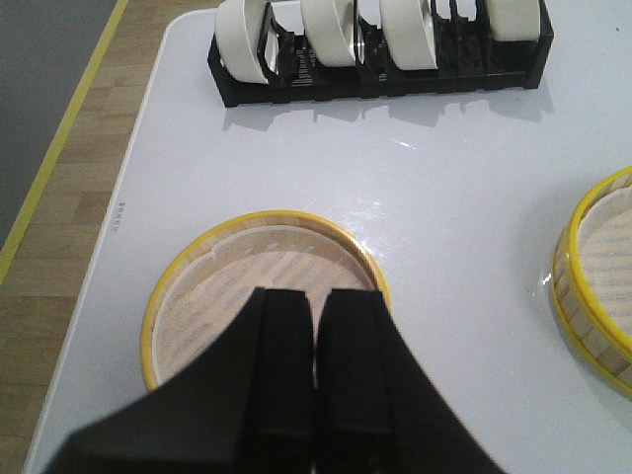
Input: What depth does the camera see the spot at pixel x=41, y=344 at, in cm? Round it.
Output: 141 centimeters
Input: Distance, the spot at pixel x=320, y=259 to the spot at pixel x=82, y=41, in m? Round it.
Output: 2.05 meters
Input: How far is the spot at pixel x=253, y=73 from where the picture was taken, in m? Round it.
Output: 0.62 meters
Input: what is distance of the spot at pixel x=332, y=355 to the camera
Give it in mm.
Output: 90 millimeters
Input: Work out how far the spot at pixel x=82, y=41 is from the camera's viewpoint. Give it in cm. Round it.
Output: 208 centimeters
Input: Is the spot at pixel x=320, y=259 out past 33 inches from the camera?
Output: nope
